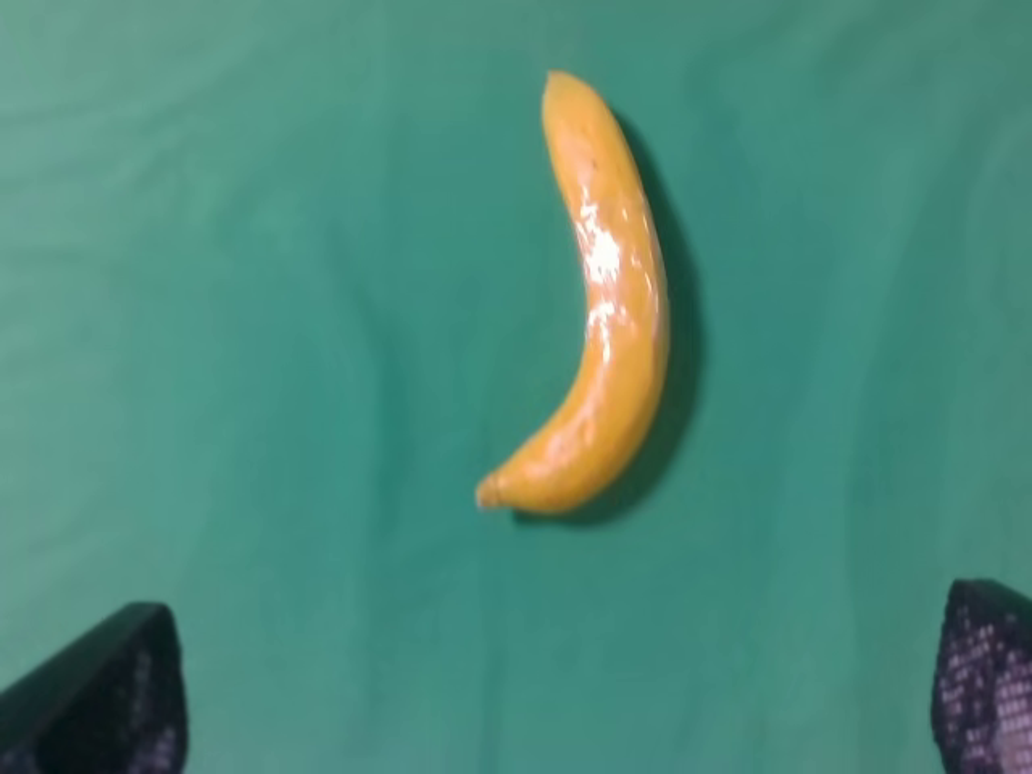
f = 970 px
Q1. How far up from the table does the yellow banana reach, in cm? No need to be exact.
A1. 3 cm

